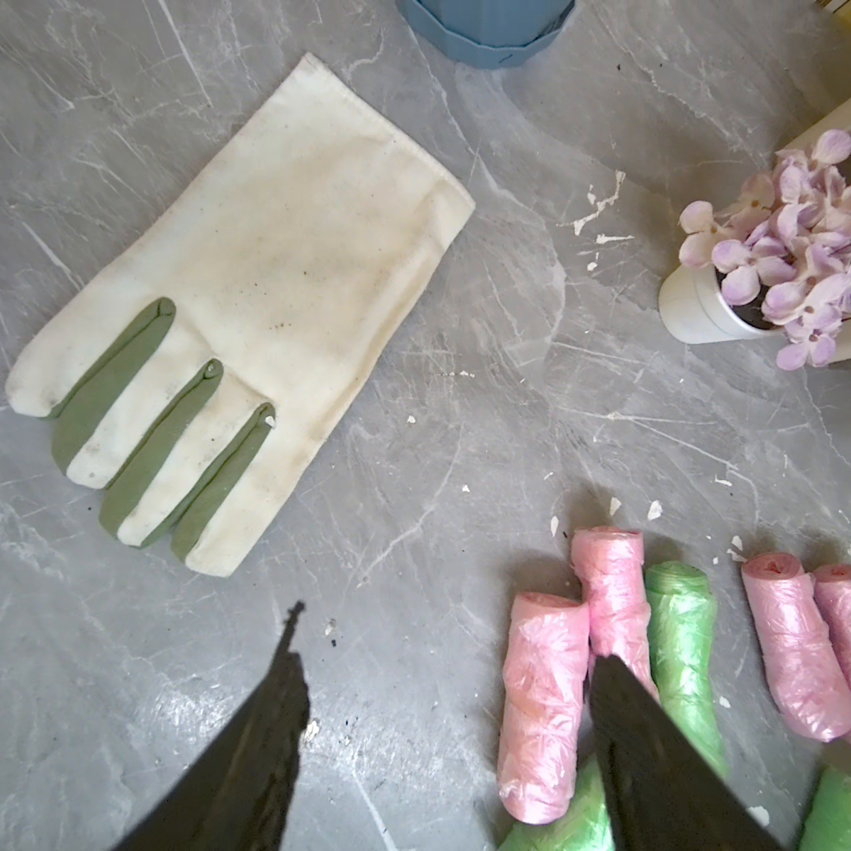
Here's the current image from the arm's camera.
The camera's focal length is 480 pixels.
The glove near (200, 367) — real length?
approx. 244 mm
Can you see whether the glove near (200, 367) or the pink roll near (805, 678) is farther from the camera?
the pink roll
